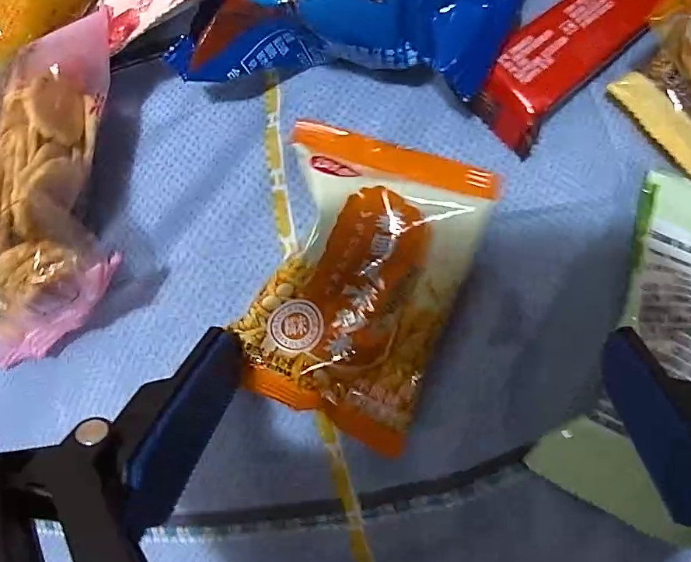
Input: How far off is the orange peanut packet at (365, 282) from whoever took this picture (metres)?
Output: 0.125 m
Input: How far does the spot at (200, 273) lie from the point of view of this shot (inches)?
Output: 5.6 in
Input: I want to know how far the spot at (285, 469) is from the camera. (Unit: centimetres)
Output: 13.2 cm
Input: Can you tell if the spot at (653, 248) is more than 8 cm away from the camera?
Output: yep
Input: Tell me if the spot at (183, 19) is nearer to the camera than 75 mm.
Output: nope
